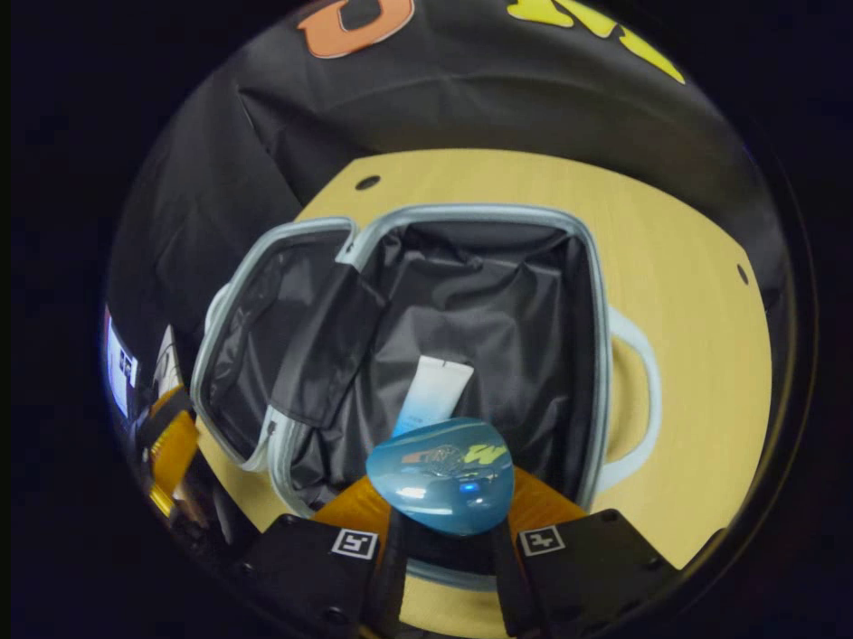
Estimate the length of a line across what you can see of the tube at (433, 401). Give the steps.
Real span ≈ 4.4 cm
Edges: (407, 392), (454, 410)
Span in pixels = √((454 − 407)² + (410 − 392)²) = 50 px
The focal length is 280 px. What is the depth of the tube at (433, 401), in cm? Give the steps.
Depth = focal length × real span ÷ span in pixels = 280 × 4.4 ÷ 50 = 24.6 cm
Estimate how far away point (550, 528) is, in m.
0.062
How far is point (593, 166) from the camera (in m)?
0.395
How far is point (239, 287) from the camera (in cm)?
32.5
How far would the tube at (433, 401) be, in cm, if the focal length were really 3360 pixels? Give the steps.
Depth = focal length × real span ÷ span in pixels = 3360 × 4.4 ÷ 50 = 295.7 cm
